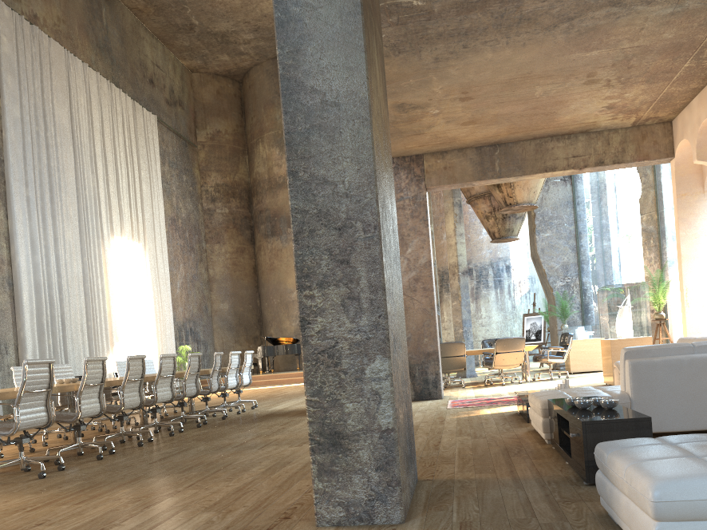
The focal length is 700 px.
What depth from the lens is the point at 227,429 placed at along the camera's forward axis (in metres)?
8.70

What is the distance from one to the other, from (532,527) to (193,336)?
2162 cm

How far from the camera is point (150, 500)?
4.38 metres

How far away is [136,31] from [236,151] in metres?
6.11

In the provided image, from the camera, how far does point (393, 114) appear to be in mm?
9373

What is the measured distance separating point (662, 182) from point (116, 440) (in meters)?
20.4

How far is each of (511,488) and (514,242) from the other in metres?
21.4

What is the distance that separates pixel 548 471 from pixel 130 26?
2105cm

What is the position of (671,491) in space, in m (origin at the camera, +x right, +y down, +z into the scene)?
(1.05, 0.74, 2.26)

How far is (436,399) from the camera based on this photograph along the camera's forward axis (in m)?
10.9

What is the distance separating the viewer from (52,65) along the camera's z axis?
1686 centimetres

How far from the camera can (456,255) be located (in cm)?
1713

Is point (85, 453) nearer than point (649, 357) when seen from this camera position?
No

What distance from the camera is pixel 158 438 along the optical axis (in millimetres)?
8274

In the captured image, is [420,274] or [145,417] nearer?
[145,417]

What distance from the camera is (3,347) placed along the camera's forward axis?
1371 centimetres

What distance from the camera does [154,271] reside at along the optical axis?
20941 millimetres

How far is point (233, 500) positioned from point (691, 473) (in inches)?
109

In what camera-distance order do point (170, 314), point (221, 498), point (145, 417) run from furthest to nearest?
1. point (170, 314)
2. point (145, 417)
3. point (221, 498)

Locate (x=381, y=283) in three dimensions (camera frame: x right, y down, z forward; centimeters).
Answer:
(13, 9, 346)

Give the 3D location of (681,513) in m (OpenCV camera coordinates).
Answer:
(1.08, 0.81, 2.24)

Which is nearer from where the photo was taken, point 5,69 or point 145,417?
point 145,417

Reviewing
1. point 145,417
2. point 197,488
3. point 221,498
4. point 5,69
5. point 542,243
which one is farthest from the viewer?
point 542,243
